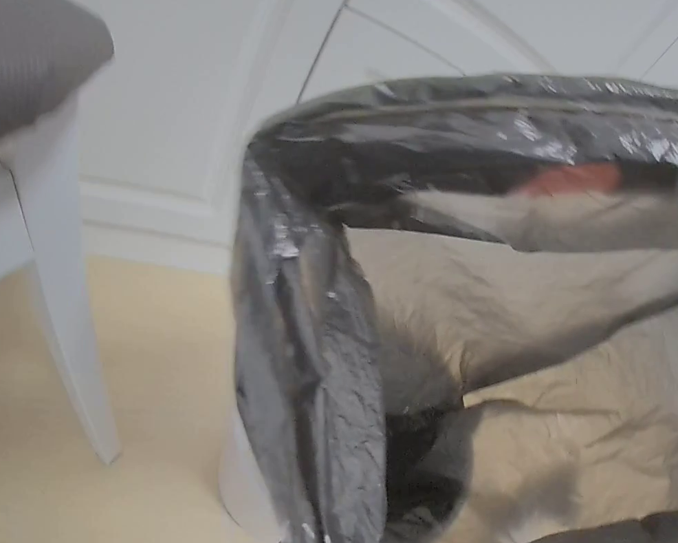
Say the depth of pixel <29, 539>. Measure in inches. 9.0 inches
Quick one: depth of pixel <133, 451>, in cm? 35.5 centimeters
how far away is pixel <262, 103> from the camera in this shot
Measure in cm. 40.5 centimeters
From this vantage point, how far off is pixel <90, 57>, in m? 0.091 meters
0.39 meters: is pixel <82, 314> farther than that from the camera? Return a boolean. False
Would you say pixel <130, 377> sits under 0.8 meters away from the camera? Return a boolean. True
